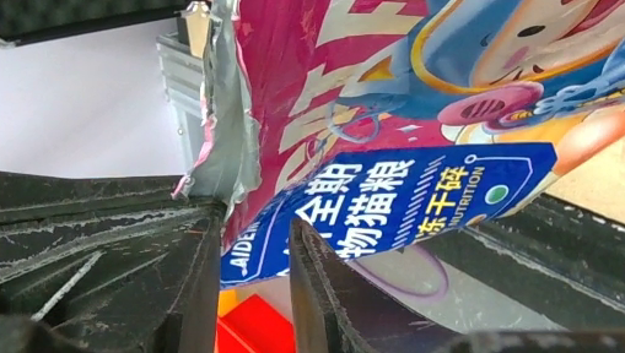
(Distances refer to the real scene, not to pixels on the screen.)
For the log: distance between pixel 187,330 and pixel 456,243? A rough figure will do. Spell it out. four hundred forty-four millimetres
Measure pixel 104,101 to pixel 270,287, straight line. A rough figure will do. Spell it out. three hundred fifty-five millimetres
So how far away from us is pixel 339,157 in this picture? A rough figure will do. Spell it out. two hundred twenty-nine millimetres
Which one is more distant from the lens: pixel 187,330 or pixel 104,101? pixel 104,101
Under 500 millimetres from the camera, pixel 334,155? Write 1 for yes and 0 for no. 1
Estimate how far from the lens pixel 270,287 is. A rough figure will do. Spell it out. seven hundred eighty-seven millimetres
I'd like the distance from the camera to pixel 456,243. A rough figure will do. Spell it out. four hundred ninety-eight millimetres
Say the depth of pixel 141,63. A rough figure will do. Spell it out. seven hundred six millimetres
